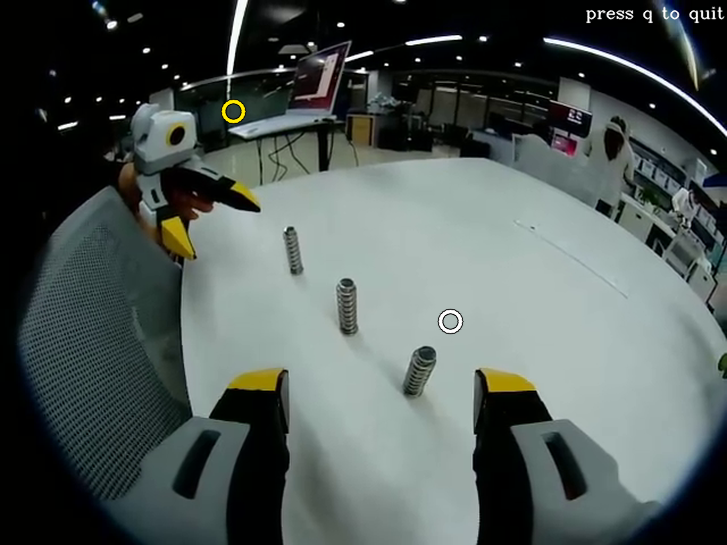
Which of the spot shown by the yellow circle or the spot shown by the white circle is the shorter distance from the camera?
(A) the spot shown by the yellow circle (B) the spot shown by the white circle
(B)
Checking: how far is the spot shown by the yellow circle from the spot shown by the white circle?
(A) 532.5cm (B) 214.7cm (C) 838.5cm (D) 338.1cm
(A)
